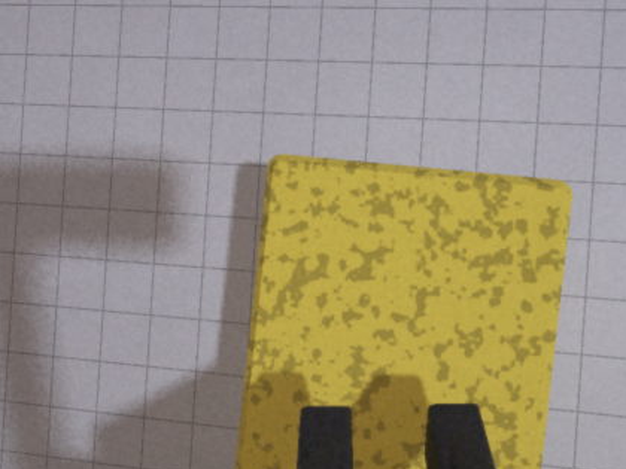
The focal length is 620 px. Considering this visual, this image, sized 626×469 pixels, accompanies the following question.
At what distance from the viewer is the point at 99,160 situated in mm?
180

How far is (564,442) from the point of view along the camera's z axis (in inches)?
6.05

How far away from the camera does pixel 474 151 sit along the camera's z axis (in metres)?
0.16

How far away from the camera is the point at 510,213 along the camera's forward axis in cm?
12.9

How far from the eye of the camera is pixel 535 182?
0.13 m

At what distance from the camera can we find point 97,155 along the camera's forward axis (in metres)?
0.18

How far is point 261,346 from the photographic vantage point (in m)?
0.14

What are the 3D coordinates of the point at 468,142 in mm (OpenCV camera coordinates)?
(41, -24, 159)

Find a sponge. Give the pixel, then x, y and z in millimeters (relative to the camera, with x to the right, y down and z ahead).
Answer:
[401, 317], at (19, 18, 134)

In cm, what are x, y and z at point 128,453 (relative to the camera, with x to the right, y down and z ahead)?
(-5.2, 6.2, 17.8)

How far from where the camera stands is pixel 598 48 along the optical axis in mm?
152

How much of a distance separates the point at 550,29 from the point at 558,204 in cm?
5.5
